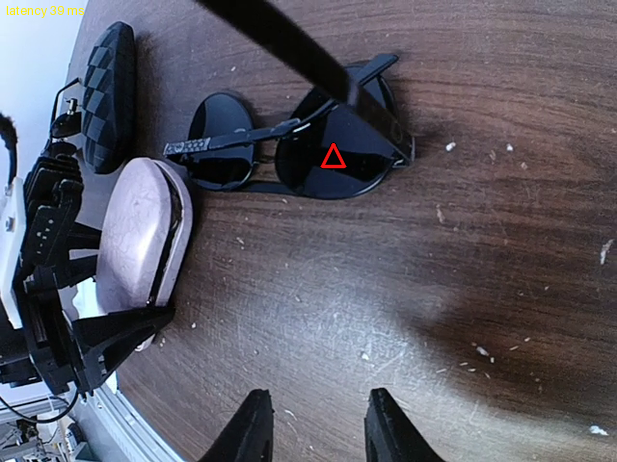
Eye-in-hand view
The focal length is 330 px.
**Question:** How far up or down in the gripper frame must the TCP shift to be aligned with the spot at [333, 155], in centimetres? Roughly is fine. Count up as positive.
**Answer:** +6

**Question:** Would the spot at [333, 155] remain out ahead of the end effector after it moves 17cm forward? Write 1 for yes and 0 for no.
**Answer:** 0

